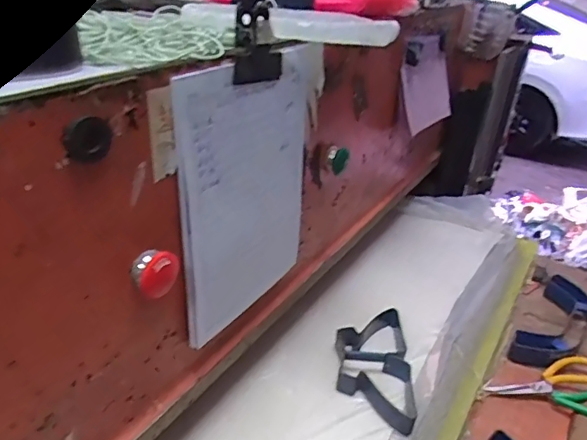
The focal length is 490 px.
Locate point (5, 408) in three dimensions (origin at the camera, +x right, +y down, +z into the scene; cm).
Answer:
(-19.7, 12.9, 33.4)

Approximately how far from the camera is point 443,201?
3.491 ft

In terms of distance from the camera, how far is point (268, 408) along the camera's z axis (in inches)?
23.88

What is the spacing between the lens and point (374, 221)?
88.2 centimetres

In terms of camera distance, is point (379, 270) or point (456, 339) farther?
point (379, 270)

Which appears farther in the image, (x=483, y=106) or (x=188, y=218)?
(x=483, y=106)

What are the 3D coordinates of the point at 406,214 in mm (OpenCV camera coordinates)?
(243, -11, 1049)

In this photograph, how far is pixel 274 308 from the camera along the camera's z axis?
2.057 ft

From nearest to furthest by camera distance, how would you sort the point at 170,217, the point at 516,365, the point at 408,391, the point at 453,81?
the point at 170,217, the point at 408,391, the point at 516,365, the point at 453,81

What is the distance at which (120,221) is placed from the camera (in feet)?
1.214

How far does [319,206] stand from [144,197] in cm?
32.5

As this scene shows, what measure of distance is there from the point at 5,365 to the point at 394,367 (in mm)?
475

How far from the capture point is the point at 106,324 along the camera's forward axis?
39.3 cm

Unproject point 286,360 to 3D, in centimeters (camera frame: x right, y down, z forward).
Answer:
(-1.0, 19.8, 68.3)

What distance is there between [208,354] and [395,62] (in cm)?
49.5

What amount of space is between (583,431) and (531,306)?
0.937 feet

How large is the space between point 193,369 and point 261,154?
23.3 cm

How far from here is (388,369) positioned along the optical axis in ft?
2.155

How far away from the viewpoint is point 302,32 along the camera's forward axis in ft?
1.595

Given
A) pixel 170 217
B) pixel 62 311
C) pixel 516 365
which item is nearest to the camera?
pixel 62 311

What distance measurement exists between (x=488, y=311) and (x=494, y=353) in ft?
0.259

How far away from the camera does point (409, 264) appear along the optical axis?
0.952 meters

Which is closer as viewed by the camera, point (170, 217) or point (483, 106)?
point (170, 217)
